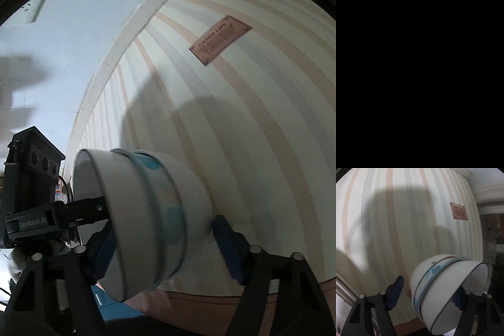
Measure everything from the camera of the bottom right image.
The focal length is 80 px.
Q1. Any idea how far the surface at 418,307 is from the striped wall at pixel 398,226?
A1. Roughly 0.117 m in a straight line.

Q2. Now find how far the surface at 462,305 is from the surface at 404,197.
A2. Close to 0.180 m.

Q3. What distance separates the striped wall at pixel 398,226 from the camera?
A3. Estimated at 0.121 m.

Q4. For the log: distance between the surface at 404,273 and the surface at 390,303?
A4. It's about 0.073 m.

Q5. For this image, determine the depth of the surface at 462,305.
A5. I'd say 0.059 m.

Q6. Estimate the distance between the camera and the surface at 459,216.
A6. Estimated at 0.184 m.

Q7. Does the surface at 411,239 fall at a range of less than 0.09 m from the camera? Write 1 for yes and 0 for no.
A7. 0

